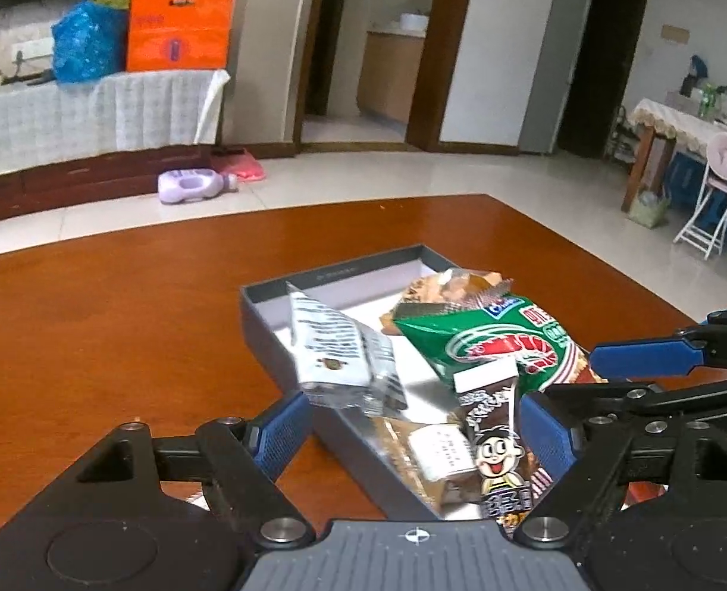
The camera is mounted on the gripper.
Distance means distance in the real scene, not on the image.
Q1. Pixel (572, 61) is how far from pixel (549, 118)? Roughly is fine. Write numbers in words.
A1. fifty-six centimetres

Q2. Can you estimate how far pixel (384, 38) is from pixel (127, 173)? Roughly is fine. Write numbers in words.
A2. two hundred forty-six centimetres

Q3. Distance from camera: which is greater, pixel (583, 187) or pixel (172, 166)?
A3. pixel (583, 187)

Q4. depth of pixel (384, 38)
Roughly is fine. Write numbers in words.
A4. three hundred eleven centimetres

Q5. how far is it pixel (583, 187) to pixel (172, 166)
Roughly is fine. Write numbers in words.
A5. two hundred fifty-five centimetres

Q6. how much deeper in the frame is pixel (572, 61) than pixel (127, 173)
Roughly is fine. Write numbers in words.
A6. one hundred forty-four centimetres

